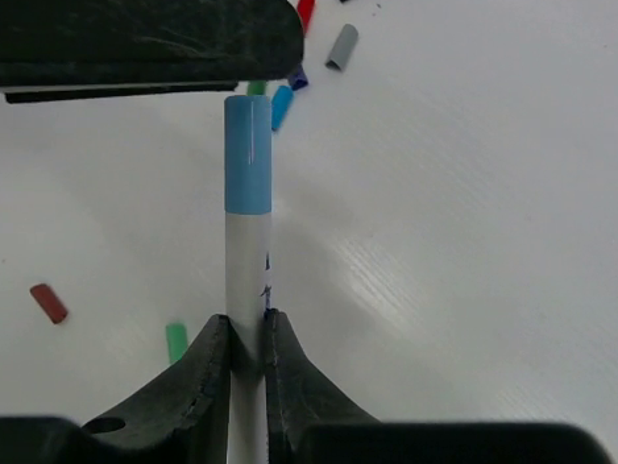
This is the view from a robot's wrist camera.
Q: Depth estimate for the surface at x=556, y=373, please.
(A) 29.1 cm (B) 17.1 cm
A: A
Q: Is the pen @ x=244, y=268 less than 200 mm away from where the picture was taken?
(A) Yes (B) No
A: A
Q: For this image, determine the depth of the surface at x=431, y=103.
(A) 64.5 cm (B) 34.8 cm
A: B
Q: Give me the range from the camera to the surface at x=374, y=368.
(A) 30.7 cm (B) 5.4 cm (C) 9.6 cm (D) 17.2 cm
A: A
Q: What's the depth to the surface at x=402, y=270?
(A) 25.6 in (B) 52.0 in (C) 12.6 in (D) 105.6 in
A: C
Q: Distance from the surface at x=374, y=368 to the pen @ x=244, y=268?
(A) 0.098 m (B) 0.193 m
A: B
